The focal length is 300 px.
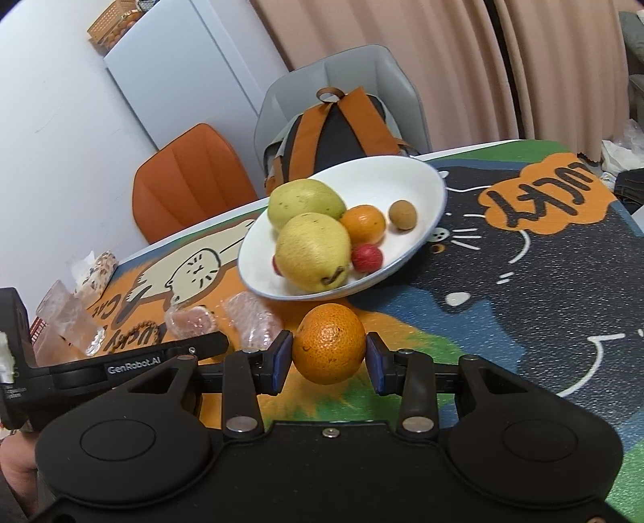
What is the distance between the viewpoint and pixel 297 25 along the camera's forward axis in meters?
1.033

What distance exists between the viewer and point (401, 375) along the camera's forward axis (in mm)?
92

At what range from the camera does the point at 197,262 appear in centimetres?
41.8

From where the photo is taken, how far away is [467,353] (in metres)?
0.168

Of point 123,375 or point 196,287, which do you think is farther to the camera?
point 196,287

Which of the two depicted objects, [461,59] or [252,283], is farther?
[461,59]

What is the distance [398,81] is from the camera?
56.9 centimetres

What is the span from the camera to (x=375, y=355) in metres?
0.109

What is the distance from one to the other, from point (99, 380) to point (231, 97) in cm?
103.6

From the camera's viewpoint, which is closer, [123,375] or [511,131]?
[123,375]

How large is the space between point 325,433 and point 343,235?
17.9 centimetres

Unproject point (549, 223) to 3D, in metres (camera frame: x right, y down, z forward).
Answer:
(0.185, -0.036, 0.204)

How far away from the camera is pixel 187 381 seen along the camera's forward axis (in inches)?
2.91

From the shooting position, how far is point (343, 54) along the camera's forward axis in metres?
0.645

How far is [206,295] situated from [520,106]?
151.7 cm

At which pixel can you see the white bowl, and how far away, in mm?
(427, 189), 254 mm

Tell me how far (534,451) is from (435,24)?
4.763 ft

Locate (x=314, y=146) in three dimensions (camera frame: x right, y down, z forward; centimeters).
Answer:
(-3.6, -26.7, 63.6)
